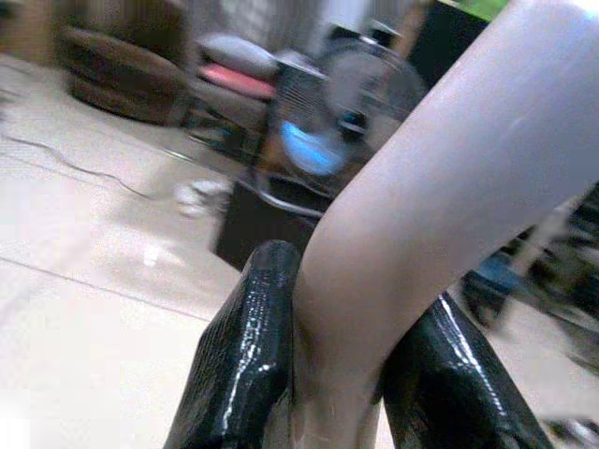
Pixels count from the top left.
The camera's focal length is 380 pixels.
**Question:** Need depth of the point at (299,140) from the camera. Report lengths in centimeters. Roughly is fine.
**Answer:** 104 centimeters.

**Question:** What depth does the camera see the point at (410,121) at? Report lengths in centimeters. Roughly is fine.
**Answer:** 6 centimeters.

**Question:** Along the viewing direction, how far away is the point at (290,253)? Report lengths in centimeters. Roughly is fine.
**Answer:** 8 centimeters.

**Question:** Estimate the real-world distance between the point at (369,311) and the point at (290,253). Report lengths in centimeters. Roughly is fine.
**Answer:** 2 centimeters.

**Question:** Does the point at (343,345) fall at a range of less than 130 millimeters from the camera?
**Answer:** Yes.

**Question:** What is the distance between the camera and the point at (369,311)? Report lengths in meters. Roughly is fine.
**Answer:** 0.06 meters.

